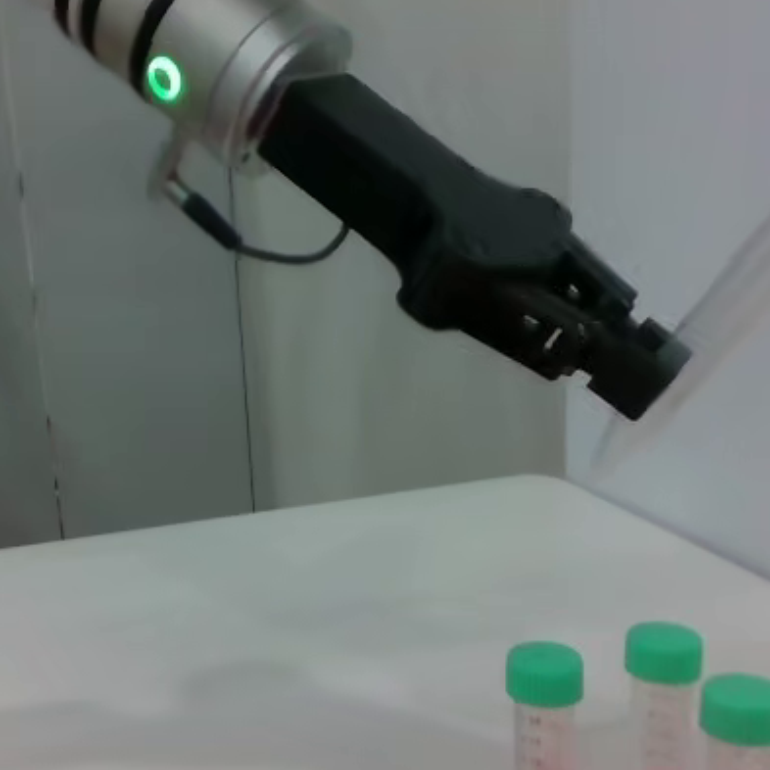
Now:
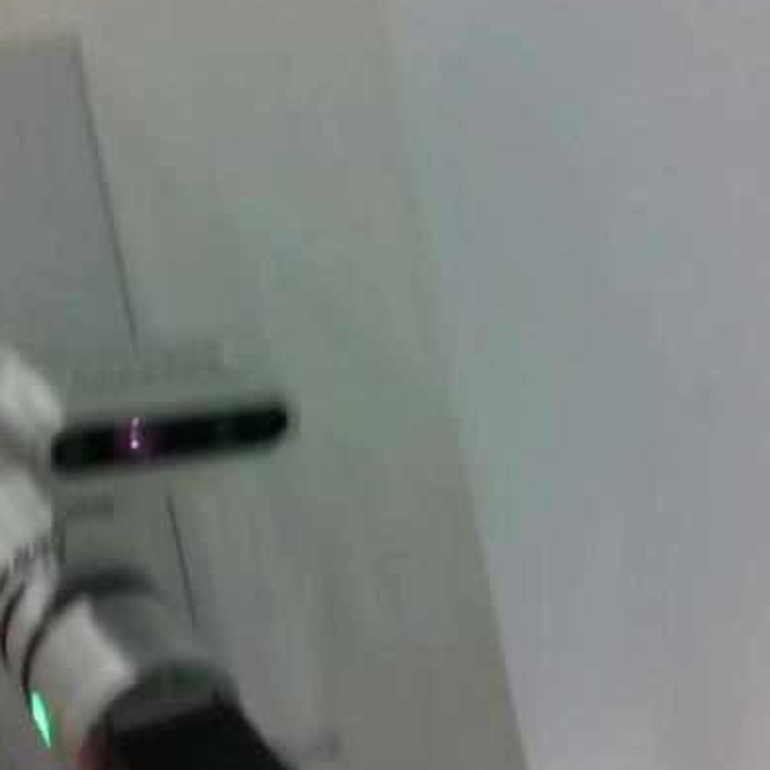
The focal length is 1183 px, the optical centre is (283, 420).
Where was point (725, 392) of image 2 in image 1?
out of view
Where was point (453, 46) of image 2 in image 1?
out of view
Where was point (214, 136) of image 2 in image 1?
out of view
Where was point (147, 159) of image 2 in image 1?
out of view
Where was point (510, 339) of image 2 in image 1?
[642, 12]
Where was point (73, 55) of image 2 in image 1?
out of view
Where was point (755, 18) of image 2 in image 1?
out of view
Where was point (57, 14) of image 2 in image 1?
out of view
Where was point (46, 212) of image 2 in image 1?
out of view
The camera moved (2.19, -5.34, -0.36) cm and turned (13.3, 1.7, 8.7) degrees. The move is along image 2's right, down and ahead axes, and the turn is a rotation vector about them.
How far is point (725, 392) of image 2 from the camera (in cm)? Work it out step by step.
Same point in image 1: out of view, so can't triangulate
Depth ≈ 64.7 cm
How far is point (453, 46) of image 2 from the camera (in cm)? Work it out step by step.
Same point in image 1: out of view, so can't triangulate
Depth ≈ 83.9 cm
